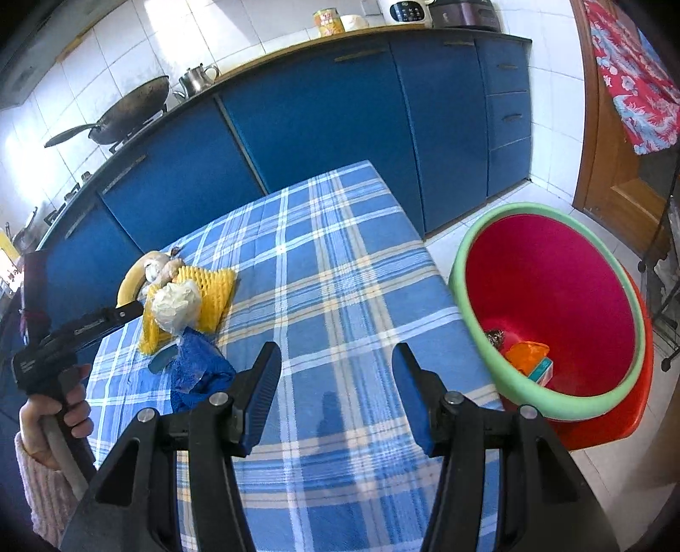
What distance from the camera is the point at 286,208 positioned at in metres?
0.376

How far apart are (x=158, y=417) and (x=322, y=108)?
2.227 ft

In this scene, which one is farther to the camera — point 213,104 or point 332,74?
point 332,74

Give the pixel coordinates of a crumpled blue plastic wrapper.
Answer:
(200, 370)

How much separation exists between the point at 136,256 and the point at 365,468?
74.0 centimetres

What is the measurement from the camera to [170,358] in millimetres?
241

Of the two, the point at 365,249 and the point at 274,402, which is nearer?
the point at 274,402

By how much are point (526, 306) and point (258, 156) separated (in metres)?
0.651

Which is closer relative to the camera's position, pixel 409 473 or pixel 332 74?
pixel 409 473

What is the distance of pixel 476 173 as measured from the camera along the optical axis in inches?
34.92

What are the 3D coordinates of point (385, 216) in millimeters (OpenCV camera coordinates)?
(53, -74, 288)

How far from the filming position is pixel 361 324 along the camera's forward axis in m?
0.206

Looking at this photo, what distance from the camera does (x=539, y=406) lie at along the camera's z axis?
0.423 feet

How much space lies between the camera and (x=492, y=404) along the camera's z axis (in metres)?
0.132

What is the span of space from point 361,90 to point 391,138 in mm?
176

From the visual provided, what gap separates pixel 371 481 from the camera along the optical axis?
0.125 meters

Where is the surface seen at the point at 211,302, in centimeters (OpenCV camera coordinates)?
(-13.5, 2.3, 25.6)

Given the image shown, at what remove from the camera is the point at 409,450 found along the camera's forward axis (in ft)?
0.433
